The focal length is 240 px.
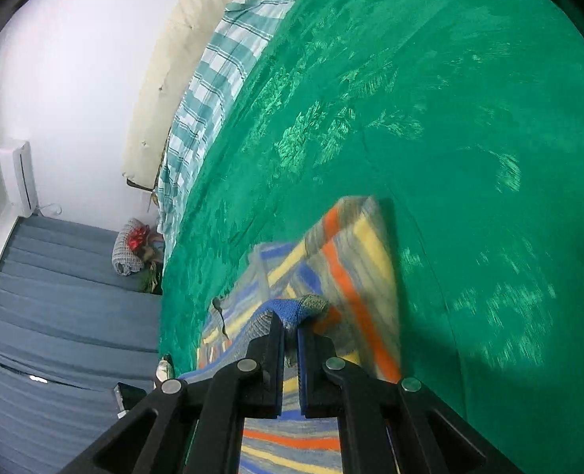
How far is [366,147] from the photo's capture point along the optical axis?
0.506 feet

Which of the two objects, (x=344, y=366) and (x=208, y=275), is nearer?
(x=344, y=366)

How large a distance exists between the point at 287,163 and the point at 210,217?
1.055 feet

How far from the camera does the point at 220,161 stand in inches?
22.28

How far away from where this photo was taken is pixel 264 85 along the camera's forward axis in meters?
0.414

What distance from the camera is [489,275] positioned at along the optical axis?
0.077 metres

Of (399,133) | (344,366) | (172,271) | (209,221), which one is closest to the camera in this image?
(344,366)

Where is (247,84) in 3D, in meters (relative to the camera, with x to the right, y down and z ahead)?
(-0.126, -0.442, 0.597)

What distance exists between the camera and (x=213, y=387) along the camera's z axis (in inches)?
2.45

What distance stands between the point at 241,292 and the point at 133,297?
6.866ft

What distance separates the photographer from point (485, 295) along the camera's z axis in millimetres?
76

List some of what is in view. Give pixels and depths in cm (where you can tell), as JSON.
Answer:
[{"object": "teal checked sheet", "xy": [214, 85], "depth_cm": 96.3}, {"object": "sweater", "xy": [356, 259], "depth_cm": 13.2}, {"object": "grey-blue curtain", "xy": [67, 298]}, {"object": "cream pillow", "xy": [162, 65], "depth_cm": 101.3}]

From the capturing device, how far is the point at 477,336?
0.074m

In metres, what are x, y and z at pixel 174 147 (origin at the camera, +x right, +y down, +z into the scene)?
(-0.675, -0.526, 1.232)

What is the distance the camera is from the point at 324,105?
21.0cm

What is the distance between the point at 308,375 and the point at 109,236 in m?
2.730

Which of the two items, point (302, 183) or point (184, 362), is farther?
point (184, 362)

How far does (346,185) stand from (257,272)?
0.133 metres
